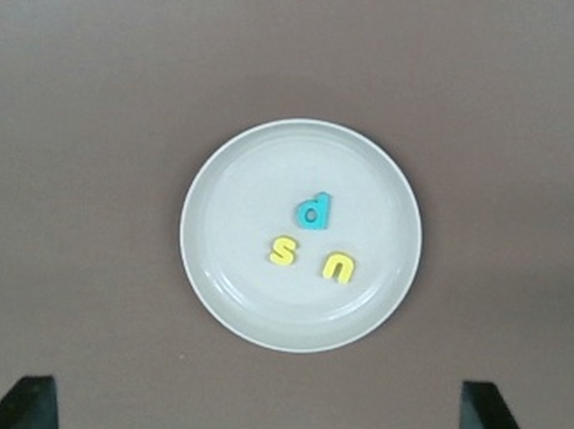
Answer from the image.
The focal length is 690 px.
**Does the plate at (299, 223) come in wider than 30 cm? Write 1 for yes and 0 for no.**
0

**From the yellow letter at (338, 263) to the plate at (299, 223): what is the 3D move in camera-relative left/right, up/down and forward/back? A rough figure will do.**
Left by 3 cm; up by 3 cm; back by 0 cm.

